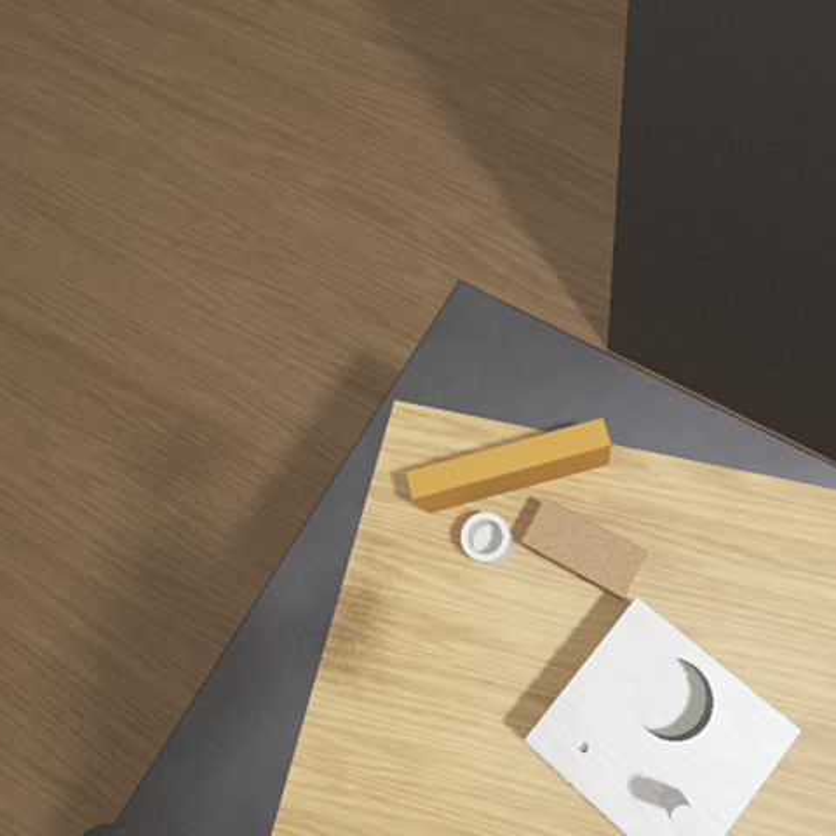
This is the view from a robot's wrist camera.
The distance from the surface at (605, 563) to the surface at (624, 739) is 4 inches.
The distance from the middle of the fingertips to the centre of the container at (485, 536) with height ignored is 4 inches.
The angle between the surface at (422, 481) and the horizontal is 0°.
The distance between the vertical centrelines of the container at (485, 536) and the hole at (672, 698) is 6 inches.
